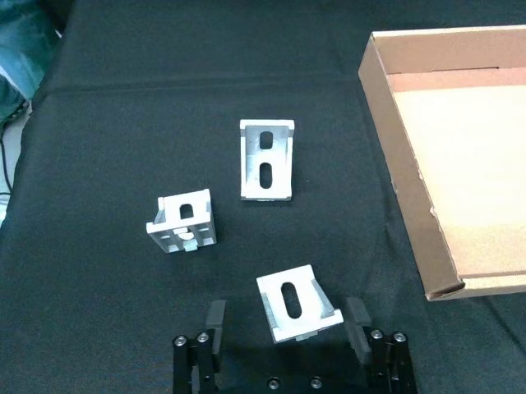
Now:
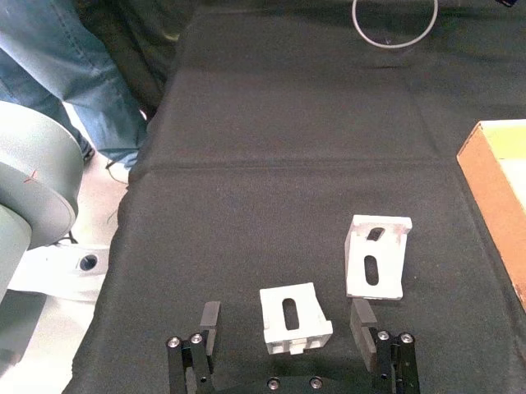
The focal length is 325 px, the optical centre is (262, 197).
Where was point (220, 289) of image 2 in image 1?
[122, 201]
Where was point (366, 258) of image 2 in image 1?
[261, 165]
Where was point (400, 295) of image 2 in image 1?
[290, 195]
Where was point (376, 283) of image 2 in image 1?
[269, 187]
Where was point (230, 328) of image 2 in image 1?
[131, 235]
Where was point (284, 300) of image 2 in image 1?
[183, 206]
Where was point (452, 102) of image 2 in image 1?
[361, 20]
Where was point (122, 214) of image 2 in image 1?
[23, 138]
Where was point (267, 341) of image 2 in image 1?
[150, 232]
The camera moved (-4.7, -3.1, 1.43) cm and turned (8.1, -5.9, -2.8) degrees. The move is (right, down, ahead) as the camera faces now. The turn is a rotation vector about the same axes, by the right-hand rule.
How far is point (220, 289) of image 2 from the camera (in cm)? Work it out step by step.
Same point in image 1: (122, 201)
Lens distortion: small
Without the rotation = (122, 201) rotated by (-8.1, 5.9, 2.8) degrees = (158, 240)
Shift in x = 158 - 220 = -62 px
Pixels from centre = 158 - 262 = -104 px
Depth = (focal length · move right - pixels from centre · move ahead) / shift = (325 · (-4.7) - (-104) · 1.43) / (-62) = (-1527.5 - (-148.72)) / (-62) = -1378.78 / (-62) = 22.2 cm
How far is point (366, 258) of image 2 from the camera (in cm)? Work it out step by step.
Same point in image 1: (261, 165)
Lens distortion: small
Without the rotation = (261, 165) rotated by (-8.1, 5.9, 2.8) degrees = (295, 212)
Shift in x = 295 - 366 = -71 px
Pixels from centre = 295 - 262 = 33 px
Depth = (focal length · move right - pixels from centre · move ahead) / shift = (325 · (-4.7) - 33 · 1.43) / (-71) = (-1527.5 - 47.19) / (-71) = -1574.69 / (-71) = 22.2 cm
